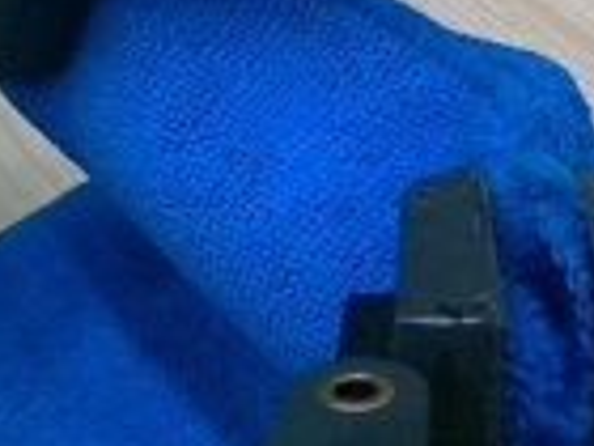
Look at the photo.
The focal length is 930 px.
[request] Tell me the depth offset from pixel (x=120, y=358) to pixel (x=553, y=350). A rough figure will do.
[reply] -9cm
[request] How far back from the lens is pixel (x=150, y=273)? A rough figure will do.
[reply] 18cm
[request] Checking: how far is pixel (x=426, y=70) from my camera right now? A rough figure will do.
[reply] 11cm
